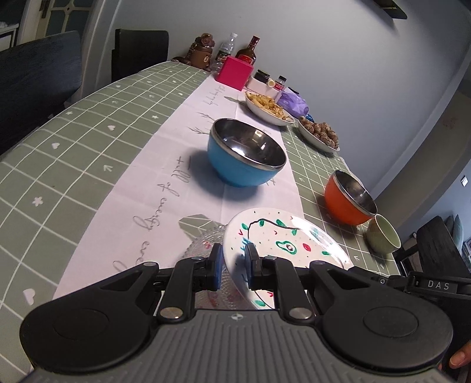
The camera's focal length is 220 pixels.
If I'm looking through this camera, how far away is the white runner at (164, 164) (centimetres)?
31.9 centimetres.
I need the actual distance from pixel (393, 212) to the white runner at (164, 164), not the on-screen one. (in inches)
111.4 inches.
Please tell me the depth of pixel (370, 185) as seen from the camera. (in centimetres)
148.9 centimetres.
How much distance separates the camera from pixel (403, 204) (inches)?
82.6 inches.
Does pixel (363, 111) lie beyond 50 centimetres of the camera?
Yes.
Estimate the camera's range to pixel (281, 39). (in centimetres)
89.0 centimetres.
